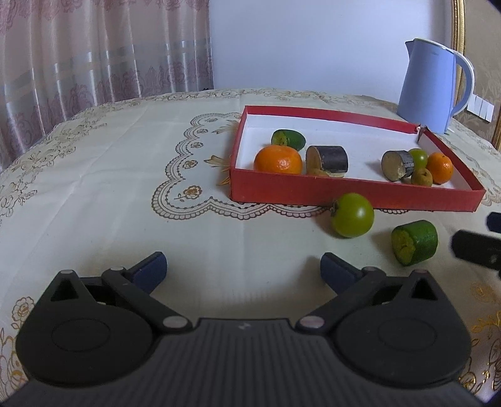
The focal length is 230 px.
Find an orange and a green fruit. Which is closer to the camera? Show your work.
Orange: pixel (272, 158), depth ≈ 20.2 cm
Green fruit: pixel (352, 213), depth ≈ 15.6 cm
Depths: 15.6 < 20.2
Answer: green fruit
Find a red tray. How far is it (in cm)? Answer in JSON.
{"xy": [366, 136], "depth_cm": 32.5}
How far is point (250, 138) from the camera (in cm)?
30.8
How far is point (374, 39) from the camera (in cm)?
76.9
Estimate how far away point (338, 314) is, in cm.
6.2
